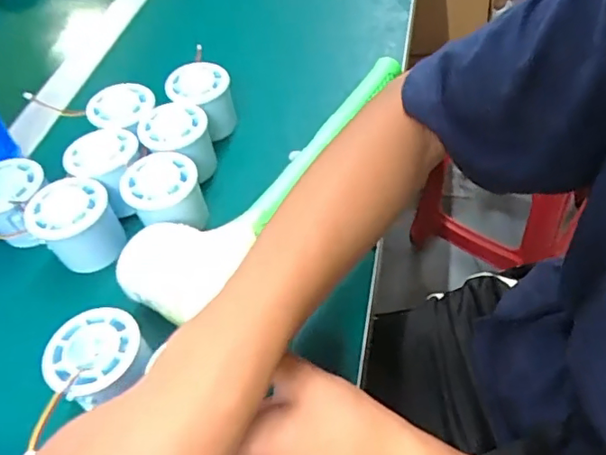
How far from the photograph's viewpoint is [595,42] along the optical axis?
0.805ft

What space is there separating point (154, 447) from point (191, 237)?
0.603 feet

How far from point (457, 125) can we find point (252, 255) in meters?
0.144

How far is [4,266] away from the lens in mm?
481

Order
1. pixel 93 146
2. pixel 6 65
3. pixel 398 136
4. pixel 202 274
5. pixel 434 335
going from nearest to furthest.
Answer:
pixel 398 136 → pixel 202 274 → pixel 93 146 → pixel 434 335 → pixel 6 65

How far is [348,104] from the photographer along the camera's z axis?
1.632 ft

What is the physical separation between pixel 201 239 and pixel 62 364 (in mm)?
116

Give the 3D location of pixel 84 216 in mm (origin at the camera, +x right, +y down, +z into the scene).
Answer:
(-160, -10, 422)

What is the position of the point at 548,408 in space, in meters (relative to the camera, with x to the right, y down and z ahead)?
(0.204, 0.150, 0.429)

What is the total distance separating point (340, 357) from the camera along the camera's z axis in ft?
1.267

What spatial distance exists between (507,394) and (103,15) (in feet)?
2.603

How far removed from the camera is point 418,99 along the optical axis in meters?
0.332

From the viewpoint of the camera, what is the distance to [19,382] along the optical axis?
412mm

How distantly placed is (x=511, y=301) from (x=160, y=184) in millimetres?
336

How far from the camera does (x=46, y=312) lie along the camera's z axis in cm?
44.5

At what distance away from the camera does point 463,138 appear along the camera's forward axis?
0.316 metres

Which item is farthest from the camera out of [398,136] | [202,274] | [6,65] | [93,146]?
[6,65]

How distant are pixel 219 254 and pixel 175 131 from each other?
0.412ft

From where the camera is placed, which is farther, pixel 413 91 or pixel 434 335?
pixel 434 335

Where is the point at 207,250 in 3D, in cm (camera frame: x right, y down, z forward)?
(-6.8, 1.6, 40.5)

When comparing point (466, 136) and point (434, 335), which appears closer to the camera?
point (466, 136)

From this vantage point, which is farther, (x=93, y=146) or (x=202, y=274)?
(x=93, y=146)

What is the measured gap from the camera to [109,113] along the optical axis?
488 millimetres
